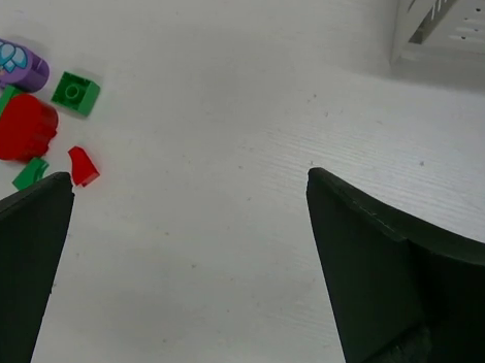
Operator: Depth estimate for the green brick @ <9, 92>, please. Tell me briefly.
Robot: About 37.3 cm from the camera.
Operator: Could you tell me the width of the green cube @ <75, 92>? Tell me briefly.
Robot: Around 3.7 cm, I'd say.
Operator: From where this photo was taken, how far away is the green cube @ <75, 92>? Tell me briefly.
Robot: The camera is 38.4 cm from the green cube @ <75, 92>.
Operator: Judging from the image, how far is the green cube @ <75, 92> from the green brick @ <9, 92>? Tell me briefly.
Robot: Straight line: 5.9 cm.
